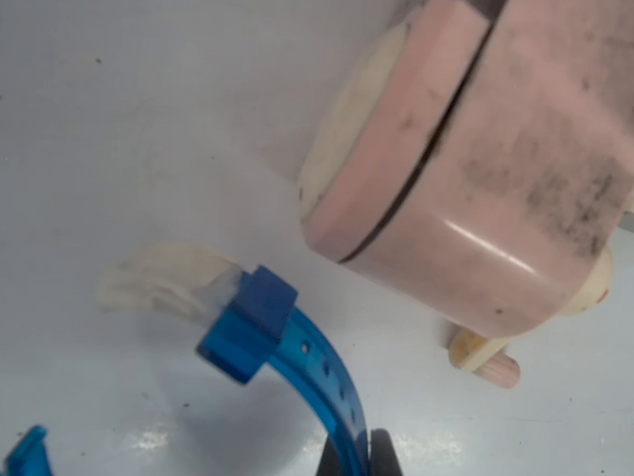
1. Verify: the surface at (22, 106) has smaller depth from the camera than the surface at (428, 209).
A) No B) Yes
A
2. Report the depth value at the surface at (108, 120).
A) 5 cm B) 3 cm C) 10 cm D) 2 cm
C
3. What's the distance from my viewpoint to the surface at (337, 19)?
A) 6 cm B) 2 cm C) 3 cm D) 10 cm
D
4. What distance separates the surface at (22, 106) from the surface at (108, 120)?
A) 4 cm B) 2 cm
B
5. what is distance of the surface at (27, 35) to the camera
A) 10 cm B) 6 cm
A
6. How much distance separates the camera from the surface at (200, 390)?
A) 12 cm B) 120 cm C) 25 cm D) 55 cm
A
